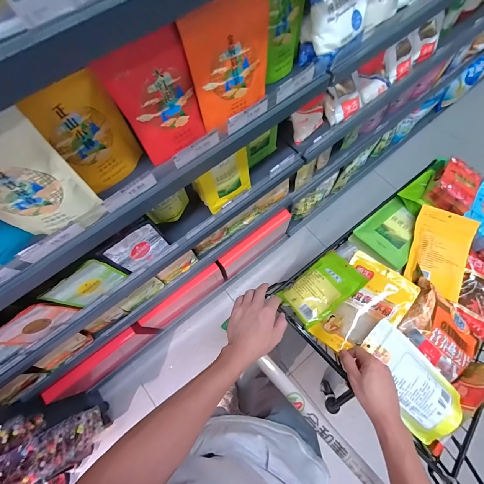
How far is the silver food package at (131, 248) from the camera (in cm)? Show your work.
Edges: (116, 265), (159, 234)
Actual size ≈ 13.4 cm
Apparent size = √((159 − 116)² + (265 − 234)²) = 53 px
Focal length ≈ 260 px
Distance = focal length × actual size ÷ apparent size = 260 × 13.4 ÷ 53 = 65.7 cm
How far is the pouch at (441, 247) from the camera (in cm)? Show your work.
Edges: (465, 217), (442, 296)
Actual size ≈ 21.1 cm
Apparent size = √((465 − 442)² + (296 − 217)²) = 82 px
Distance = focal length × actual size ÷ apparent size = 260 × 21.1 ÷ 82 = 66.9 cm
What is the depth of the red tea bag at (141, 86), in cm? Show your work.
Edges: (131, 43), (183, 148)
Actual size ≈ 19.2 cm
Apparent size = √((183 − 131)² + (148 − 43)²) = 117 px
Distance = focal length × actual size ÷ apparent size = 260 × 19.2 ÷ 117 = 42.7 cm
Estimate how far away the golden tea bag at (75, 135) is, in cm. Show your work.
Edges: (51, 85), (123, 178)
Actual size ≈ 18.8 cm
Apparent size = √((123 − 51)² + (178 − 85)²) = 118 px
Distance = focal length × actual size ÷ apparent size = 260 × 18.8 ÷ 118 = 41.4 cm
